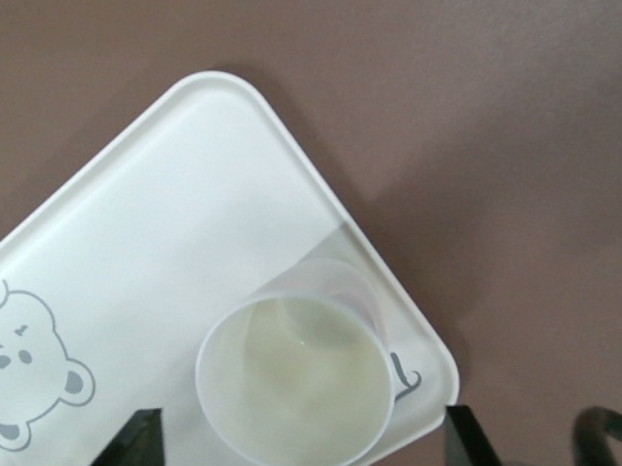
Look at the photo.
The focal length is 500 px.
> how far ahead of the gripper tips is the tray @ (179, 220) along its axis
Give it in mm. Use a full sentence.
In the pointing direction, the distance still to close between the jaws and the tray @ (179, 220) is 108mm.
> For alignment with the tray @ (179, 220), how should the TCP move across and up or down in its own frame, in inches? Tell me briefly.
It's 2.8in left and 2.2in up in the gripper's frame.
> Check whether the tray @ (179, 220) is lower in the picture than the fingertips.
No.
